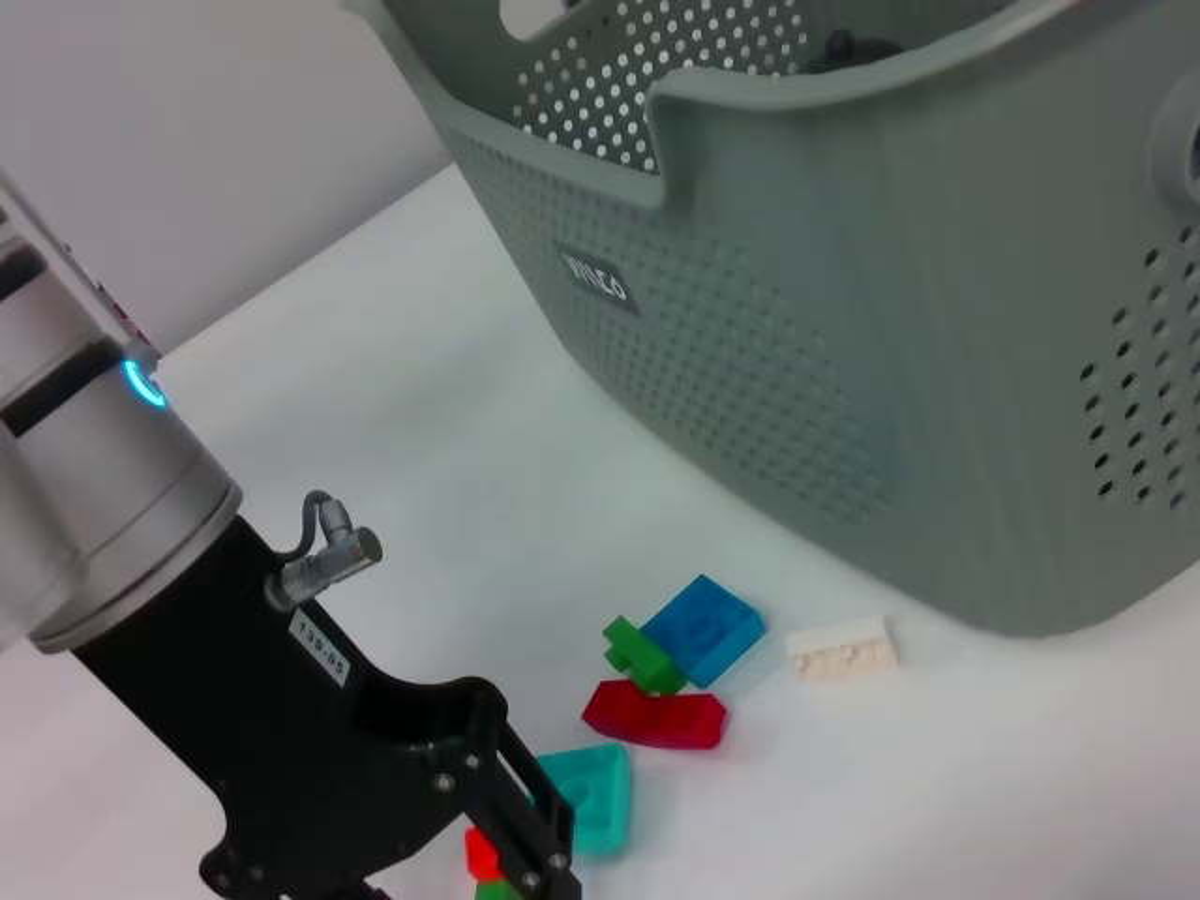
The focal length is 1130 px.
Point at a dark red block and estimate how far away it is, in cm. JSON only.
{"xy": [689, 720], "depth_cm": 35.7}
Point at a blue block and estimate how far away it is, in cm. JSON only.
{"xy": [705, 627], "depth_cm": 38.2}
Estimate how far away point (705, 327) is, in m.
0.339
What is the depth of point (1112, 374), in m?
0.273
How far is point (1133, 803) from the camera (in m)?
0.293
